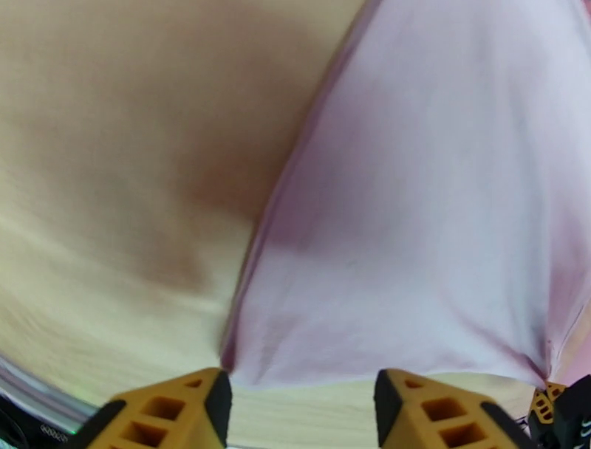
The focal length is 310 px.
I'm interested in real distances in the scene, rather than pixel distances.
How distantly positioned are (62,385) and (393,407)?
160mm

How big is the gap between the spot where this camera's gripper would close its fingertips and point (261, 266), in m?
0.05

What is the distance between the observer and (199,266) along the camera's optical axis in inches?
4.41

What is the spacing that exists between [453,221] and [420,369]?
0.10 m

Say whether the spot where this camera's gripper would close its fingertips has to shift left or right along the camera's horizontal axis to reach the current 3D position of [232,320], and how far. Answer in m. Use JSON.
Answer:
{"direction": "left", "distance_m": 0.030}

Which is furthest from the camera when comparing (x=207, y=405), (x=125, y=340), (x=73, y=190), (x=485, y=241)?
(x=485, y=241)

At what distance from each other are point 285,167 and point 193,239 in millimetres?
42

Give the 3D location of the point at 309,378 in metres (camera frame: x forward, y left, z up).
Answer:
(0.148, -0.006, -0.076)

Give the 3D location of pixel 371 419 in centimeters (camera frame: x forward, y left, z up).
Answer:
(18.1, -5.0, -13.1)

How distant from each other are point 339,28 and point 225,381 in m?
0.13

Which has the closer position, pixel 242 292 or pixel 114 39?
pixel 114 39

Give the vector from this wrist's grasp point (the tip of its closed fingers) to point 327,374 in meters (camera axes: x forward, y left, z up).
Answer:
(0.060, -0.013, -0.027)

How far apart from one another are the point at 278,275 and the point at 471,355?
0.17 meters

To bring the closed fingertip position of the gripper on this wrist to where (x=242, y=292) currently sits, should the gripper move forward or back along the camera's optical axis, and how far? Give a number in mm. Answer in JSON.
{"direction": "forward", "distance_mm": 30}

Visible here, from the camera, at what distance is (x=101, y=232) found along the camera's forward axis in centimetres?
9.6

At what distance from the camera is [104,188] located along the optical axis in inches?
3.63

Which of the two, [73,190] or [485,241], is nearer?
[73,190]

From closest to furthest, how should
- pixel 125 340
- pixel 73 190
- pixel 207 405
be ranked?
pixel 207 405, pixel 73 190, pixel 125 340

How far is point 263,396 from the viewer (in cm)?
14.3

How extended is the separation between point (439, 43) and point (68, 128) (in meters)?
0.16

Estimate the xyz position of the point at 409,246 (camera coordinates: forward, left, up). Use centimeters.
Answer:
(13.8, -5.1, -0.7)

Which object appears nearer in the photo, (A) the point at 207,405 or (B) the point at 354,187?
(A) the point at 207,405

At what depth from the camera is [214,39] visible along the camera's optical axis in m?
0.09

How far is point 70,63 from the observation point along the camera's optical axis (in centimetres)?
7.2

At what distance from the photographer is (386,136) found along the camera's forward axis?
0.383 ft

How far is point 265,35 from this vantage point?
92 millimetres

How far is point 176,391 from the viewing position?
70 mm
